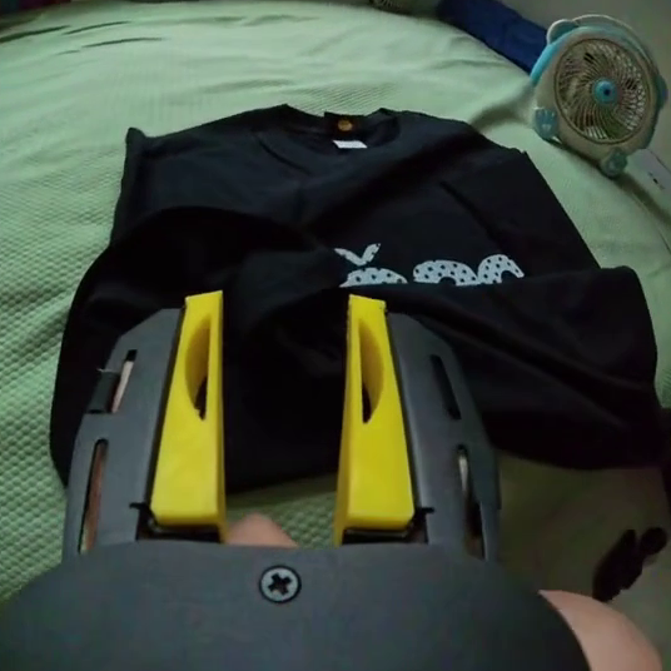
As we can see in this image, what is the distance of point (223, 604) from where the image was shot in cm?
4.4

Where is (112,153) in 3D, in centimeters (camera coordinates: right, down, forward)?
(-20.7, -17.2, 25.9)

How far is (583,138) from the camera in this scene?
1.592ft

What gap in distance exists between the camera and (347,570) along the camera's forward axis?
5.0cm

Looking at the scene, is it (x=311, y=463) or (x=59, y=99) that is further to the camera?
(x=59, y=99)

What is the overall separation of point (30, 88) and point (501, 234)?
0.67 metres

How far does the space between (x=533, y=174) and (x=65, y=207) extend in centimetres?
50.0

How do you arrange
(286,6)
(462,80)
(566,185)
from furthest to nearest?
(286,6) > (462,80) > (566,185)

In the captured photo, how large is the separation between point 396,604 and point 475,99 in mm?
657

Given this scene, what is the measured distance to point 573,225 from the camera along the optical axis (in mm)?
353

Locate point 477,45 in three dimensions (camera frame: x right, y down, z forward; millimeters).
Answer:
(474, -876, 819)

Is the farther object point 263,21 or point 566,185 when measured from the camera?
point 263,21

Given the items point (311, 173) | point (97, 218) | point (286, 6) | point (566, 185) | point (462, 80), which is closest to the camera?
point (97, 218)

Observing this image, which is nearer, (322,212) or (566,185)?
(322,212)

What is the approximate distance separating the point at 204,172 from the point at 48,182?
0.15 m

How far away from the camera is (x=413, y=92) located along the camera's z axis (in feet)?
1.49

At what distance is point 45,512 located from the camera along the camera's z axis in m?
0.14

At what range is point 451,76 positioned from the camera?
0.55 metres

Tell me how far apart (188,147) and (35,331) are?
214mm

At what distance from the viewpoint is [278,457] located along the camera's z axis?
178 millimetres

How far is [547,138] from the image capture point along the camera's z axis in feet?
1.66

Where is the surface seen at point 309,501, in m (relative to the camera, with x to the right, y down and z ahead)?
(-0.012, 0.091, 0.180)

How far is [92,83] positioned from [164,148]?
245 mm
